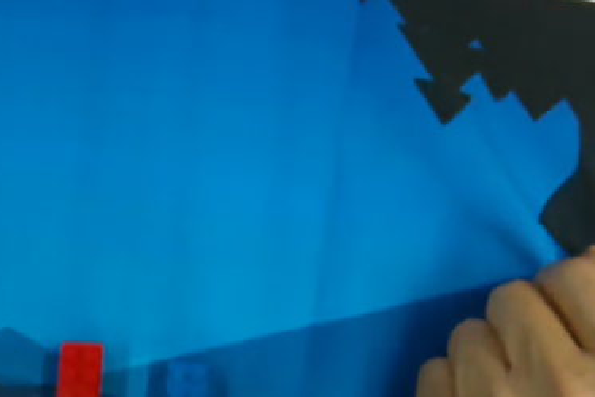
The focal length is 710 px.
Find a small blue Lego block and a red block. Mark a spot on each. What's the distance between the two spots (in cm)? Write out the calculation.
Small blue Lego block: at (186, 386), depth: about 28.9 cm
Red block: at (81, 362), depth: about 27.9 cm
Difference across the image: about 4.2 cm
Depth difference = 28.9 - 27.9 = 1.0 cm
Distance = sqrt(difference across the image^2 + depth difference^2) = sqrt(4.2^2 + 1.0^2) = 4.3 cm
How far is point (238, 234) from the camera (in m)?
0.296
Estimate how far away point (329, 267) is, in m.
0.298
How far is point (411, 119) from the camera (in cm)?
30.5
